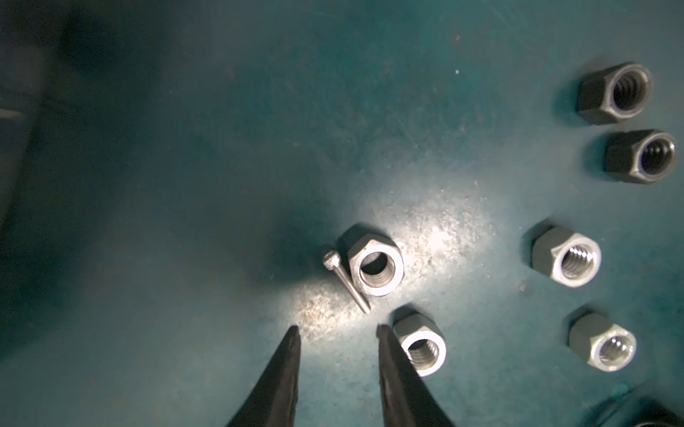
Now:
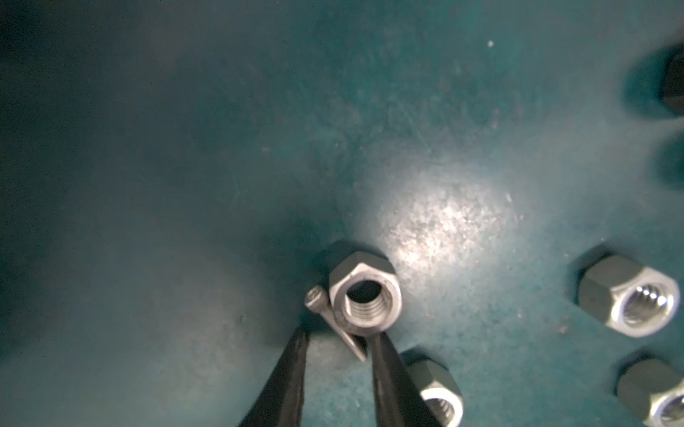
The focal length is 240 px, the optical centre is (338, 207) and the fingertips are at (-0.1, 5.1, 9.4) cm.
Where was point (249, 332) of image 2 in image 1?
[271, 287]
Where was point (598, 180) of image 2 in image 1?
[539, 170]
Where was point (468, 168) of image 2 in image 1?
[444, 160]
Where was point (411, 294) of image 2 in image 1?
[405, 259]
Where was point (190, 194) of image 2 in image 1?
[236, 176]
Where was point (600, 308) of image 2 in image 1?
[546, 267]
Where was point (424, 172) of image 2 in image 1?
[413, 163]
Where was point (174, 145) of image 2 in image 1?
[227, 139]
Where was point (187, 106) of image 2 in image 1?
[240, 111]
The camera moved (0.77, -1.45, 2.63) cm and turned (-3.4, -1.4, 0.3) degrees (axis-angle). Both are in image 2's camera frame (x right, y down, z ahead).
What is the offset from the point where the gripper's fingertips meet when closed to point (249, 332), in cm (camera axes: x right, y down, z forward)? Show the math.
In image 1: (271, 287)
Lens distortion: small
With the camera's turn undone = (271, 287) rotated by (3.4, 1.4, -0.3) degrees = (279, 271)
Shift in y = 271 - 332 = -61 px
Pixels from centre = 271 - 207 = 64 px
Depth = (focal length × move down - pixels from centre × move ahead) / shift = (240 × (-1.45) - 64 × 2.63) / (-61) = (-348 - 168.32) / (-61) = -516.32 / (-61) = 8.5 cm
Right of the camera ≈ -3.1 cm
Down from the camera ≈ 4.1 cm
Offset = (right, down, depth) - fingertips = (-3.1, 4.1, 8.5) - (-0.1, 5.1, 9.4) = (-3.0, -1.0, -0.9) cm
Is that point where the fingertips would close? maybe
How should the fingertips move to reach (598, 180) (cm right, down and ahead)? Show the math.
In image 1: (539, 170)
Lens distortion: small
With the camera's turn undone = (539, 170) rotated by (3.4, 1.4, -0.3) degrees = (551, 153)
Shift in x = 551 - 598 = -47 px
Pixels from centre = 551 - 338 = 213 px
Depth = (focal length × move right - pixels from centre × move ahead) / shift = (240 × 0.77 - 213 × 2.63) / (-47) = (184.8 - 560.19) / (-47) = -375.39 / (-47) = 8.0 cm
Right of the camera = (x - centre x) × depth / focal length = (598 - 338) × 8.0 / 240 = 8.7 cm
Down from the camera = (y - centre y) × depth / focal length = (180 - 207) × 8.0 / 240 = -0.9 cm
Offset = (right, down, depth) - fingertips = (8.7, -0.9, 8.0) - (-0.1, 5.1, 9.4) = (8.8, -6.0, -1.4) cm
Is that point where the fingertips would close? no
